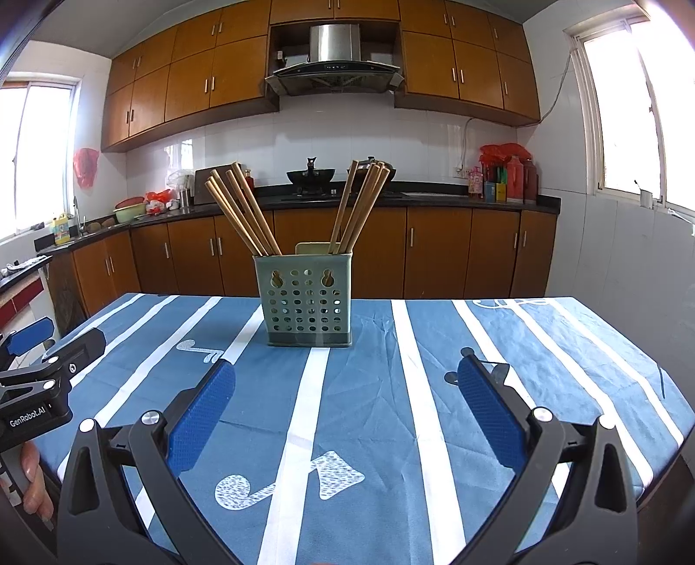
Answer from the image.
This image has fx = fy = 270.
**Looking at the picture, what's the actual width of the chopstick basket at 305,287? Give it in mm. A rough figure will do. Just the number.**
129

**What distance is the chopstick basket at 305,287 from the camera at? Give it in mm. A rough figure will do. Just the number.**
362

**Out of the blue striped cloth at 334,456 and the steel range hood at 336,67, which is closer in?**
blue striped cloth

